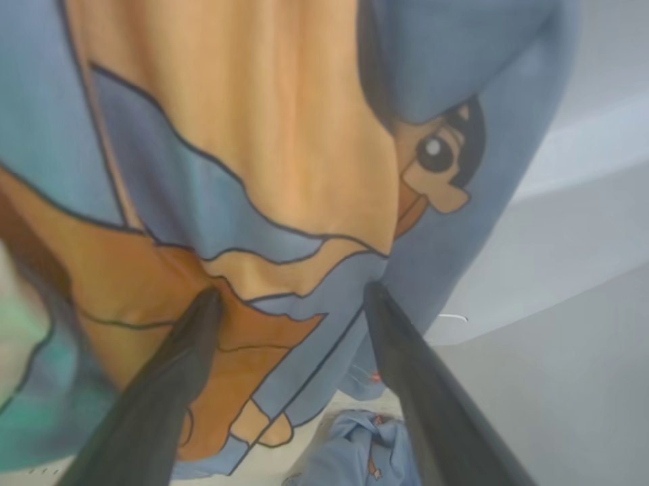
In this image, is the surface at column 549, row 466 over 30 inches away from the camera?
no

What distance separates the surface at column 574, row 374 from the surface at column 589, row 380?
1.0 inches

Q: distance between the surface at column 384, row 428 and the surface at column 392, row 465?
0.9 inches

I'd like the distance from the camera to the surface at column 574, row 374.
17.7 inches

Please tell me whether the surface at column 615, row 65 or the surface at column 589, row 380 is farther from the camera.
the surface at column 589, row 380

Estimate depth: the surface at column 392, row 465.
9.0 inches

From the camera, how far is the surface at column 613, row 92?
4.7 inches

